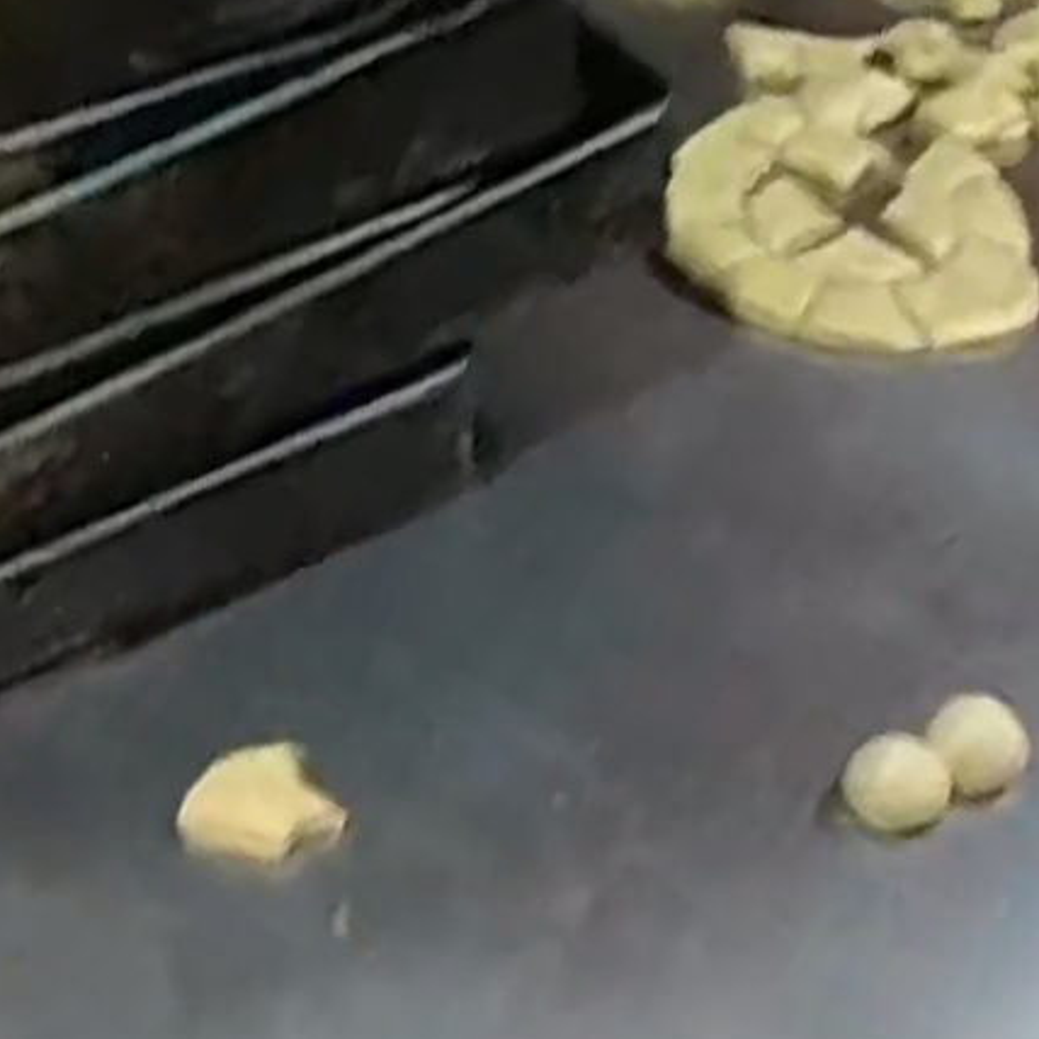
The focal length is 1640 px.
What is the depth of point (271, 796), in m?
0.561
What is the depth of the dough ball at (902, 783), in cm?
58.9
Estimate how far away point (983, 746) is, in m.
0.583
